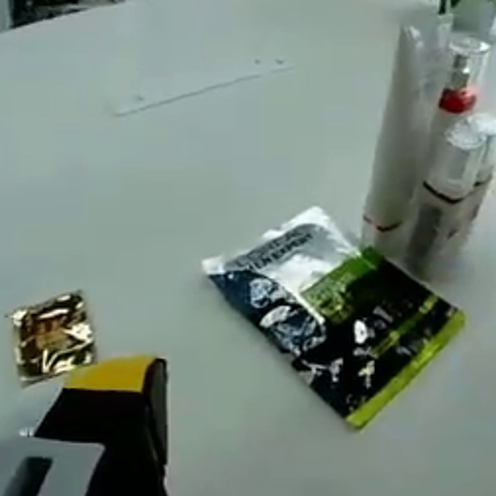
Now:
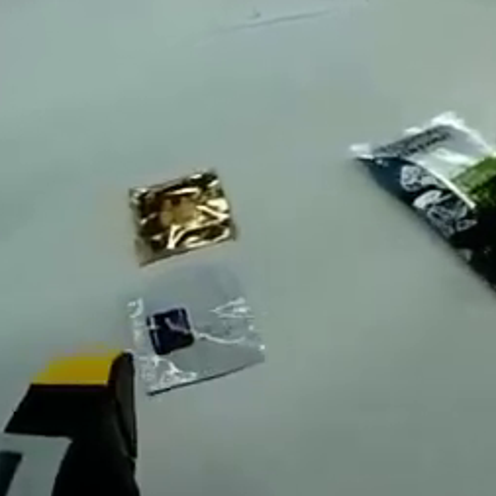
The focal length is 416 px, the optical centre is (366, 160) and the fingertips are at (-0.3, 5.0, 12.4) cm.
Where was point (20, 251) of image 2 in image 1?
out of view
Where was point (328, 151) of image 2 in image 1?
[188, 264]
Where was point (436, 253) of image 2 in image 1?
[280, 376]
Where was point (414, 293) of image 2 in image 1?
[254, 420]
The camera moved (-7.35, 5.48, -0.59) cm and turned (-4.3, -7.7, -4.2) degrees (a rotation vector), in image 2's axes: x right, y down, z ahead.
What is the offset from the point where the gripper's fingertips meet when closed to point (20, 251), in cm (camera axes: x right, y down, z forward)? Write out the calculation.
Same point in image 1: out of view, so can't triangulate
Estimated depth ~ 19.4 cm
Right of the camera ~ -22.4 cm
Down from the camera ~ 5.9 cm
From the fingertips = (right, down, depth) - fingertips = (-22.4, 5.9, 19.4) - (-0.3, 5.0, 12.4) = (-22.1, 0.9, 7.0) cm
Between the fingers? no
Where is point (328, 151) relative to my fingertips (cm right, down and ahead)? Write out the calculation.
Same point in image 1: (188, 264)
Lens distortion: too large to triangulate
Estimated depth ~ 31.3 cm
Right of the camera = (x - centre x) * depth / focal length = (328 - 366) * 31.3 / 416 = -2.9 cm
Down from the camera = (y - centre y) * depth / focal length = (151 - 160) * 31.3 / 416 = -0.7 cm
From the fingertips = (right, down, depth) - fingertips = (-2.9, -0.7, 31.3) - (-0.3, 5.0, 12.4) = (-2.6, -5.7, 18.9) cm
Between the fingers? no
